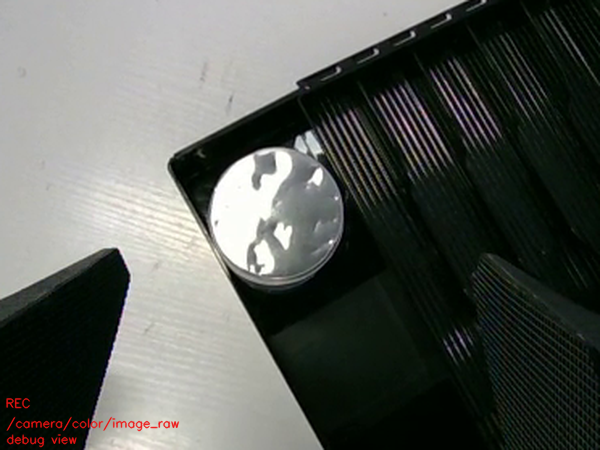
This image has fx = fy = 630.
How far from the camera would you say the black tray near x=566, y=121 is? 427 millimeters
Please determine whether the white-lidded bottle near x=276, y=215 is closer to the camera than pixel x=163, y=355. yes
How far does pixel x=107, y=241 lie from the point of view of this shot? 414 millimeters
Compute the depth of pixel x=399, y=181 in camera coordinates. 417 millimeters
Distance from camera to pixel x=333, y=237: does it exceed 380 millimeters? no
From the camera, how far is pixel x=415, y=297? 409 millimeters
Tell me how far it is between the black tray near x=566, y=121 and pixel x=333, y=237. 246 millimeters
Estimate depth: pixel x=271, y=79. 433 millimeters
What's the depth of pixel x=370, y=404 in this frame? 402 millimeters
